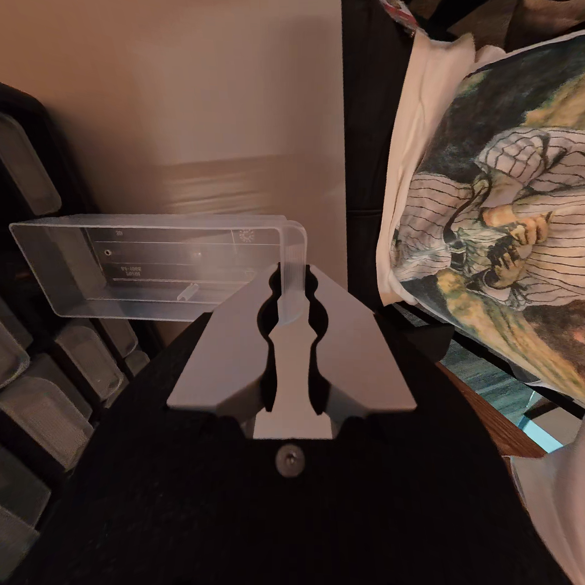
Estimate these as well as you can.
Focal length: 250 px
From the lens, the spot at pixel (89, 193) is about 20.2 centimetres away.
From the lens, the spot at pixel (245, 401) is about 6.7 centimetres away.
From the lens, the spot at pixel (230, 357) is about 7.7 centimetres away.
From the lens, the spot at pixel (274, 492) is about 4.6 centimetres away.
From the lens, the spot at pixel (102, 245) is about 16.1 centimetres away.
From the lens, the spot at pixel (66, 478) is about 12.7 centimetres away.
